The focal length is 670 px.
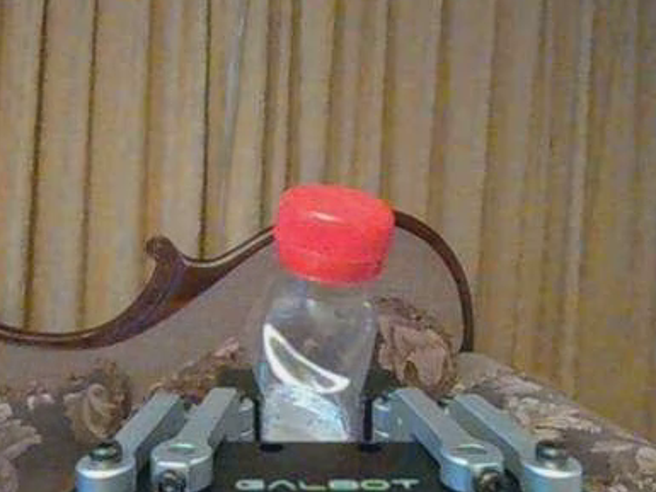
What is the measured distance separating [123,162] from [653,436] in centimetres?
202.7

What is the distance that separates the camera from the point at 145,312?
1671 millimetres

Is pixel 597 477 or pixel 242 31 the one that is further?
pixel 242 31

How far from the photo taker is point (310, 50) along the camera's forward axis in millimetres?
2218

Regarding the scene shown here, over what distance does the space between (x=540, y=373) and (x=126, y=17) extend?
72.33 inches

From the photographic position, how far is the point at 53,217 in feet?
6.957

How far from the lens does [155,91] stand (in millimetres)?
2136

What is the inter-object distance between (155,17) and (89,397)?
4.229 ft

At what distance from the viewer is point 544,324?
238.1 cm

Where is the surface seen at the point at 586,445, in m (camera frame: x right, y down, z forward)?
(0.397, 0.307, 1.066)

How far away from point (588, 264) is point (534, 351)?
35.3cm

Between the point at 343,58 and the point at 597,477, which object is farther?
the point at 343,58

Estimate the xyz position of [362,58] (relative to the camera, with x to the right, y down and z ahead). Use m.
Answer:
(0.113, -0.633, 2.252)

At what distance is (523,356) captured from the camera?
2368mm

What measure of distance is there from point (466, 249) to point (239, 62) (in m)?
0.988

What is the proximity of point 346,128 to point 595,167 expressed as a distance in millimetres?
872

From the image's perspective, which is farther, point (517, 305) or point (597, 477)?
point (517, 305)

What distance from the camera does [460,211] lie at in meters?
2.309

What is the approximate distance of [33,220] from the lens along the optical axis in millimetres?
2119

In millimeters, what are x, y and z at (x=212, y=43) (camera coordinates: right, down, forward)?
(-382, -668, 2155)

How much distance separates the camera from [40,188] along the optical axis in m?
2.116
